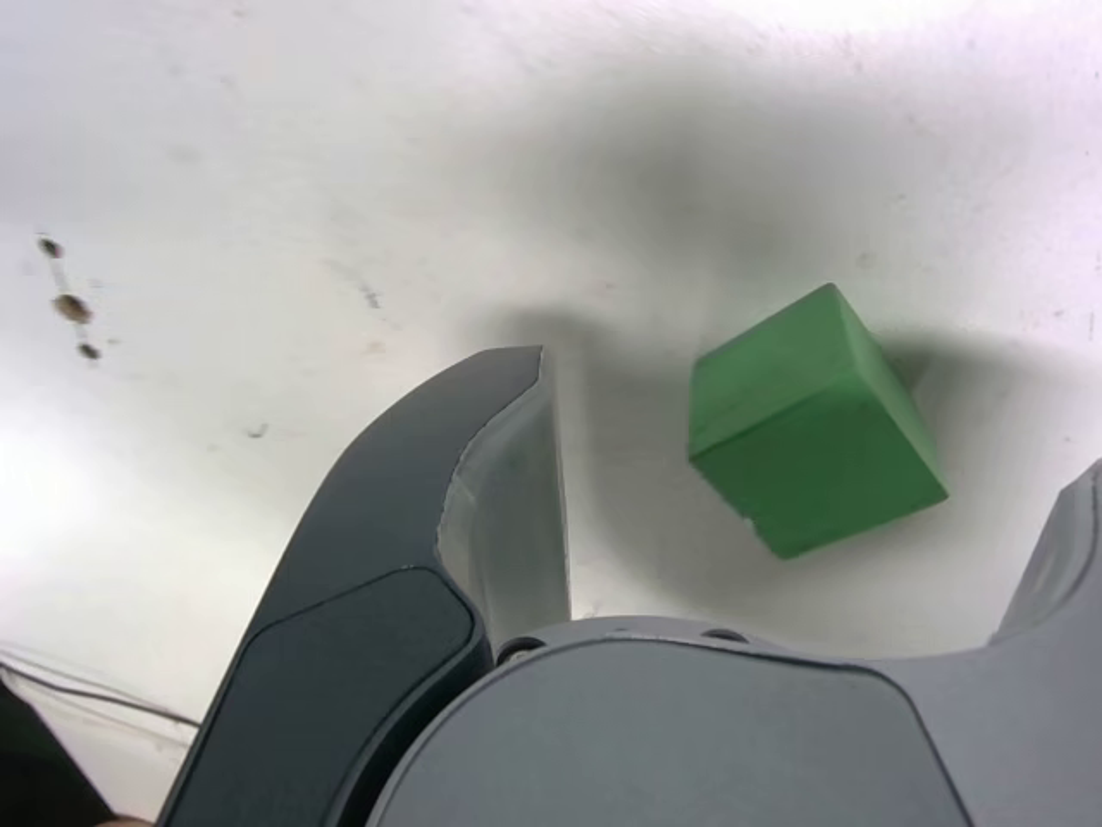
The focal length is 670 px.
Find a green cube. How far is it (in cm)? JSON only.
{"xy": [813, 422], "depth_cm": 13.7}
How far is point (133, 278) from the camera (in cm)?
20.0
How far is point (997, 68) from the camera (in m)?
0.127
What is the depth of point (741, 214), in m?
0.153
